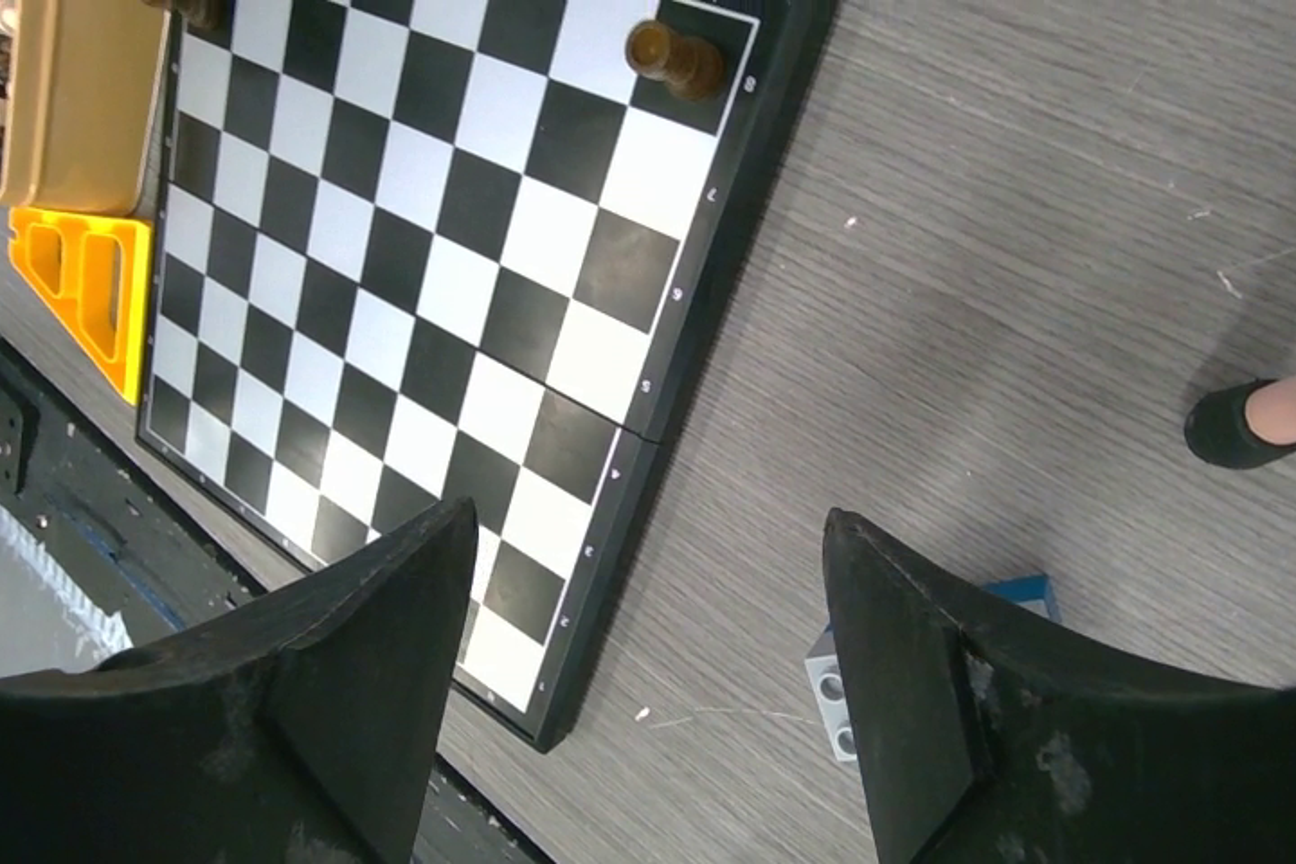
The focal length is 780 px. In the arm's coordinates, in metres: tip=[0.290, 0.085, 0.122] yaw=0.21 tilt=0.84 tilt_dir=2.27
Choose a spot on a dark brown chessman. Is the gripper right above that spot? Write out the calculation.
Dark brown chessman: at (674, 58)
Where the gripper would land: (812, 436)
Gap right in the picture ≈ -0.028 m
Gap up in the picture ≈ 0.105 m
Picture right, in the arm's axes = (cos(yaw), sin(yaw)) = (cos(0.21), sin(0.21)) = (0.978, 0.208)
Picture up, in the arm's axes = (-sin(yaw), cos(yaw)) = (-0.208, 0.978)
Move = gap right × picture right + gap up × picture up = -0.028 × (0.978, 0.208) + 0.105 × (-0.208, 0.978) = (-0.049, 0.097) m
New position = tip + move = (0.290, 0.085) + (-0.049, 0.097) = (0.241, 0.182) m
Distance to move = √((-0.049)² + 0.097²) = 0.109 m
Lined up (within 0.02 m)? 0.109 ≥ 0.02, so no
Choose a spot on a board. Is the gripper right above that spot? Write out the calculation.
Board: at (461, 211)
Where the gripper would land: (812, 436)
Gap right in the picture ≈ -0.125 m
Gap up in the picture ≈ 0.074 m
Picture right, in the arm's axes = (cos(yaw), sin(yaw)) = (cos(0.21), sin(0.21)) = (0.978, 0.208)
Picture up, in the arm's axes = (-sin(yaw), cos(yaw)) = (-0.208, 0.978)
Move = gap right × picture right + gap up × picture up = -0.125 × (0.978, 0.208) + 0.074 × (-0.208, 0.978) = (-0.138, 0.046) m
New position = tip + move = (0.290, 0.085) + (-0.138, 0.046) = (0.152, 0.131) m
Distance to move = √((-0.138)² + 0.046²) = 0.145 m
Lined up (within 0.02 m)? 0.145 ≥ 0.02, so no
